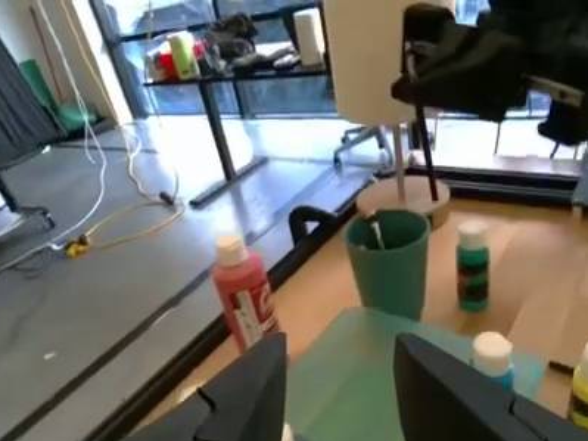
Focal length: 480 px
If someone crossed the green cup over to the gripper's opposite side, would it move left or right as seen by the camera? Left
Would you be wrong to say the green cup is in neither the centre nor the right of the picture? Yes
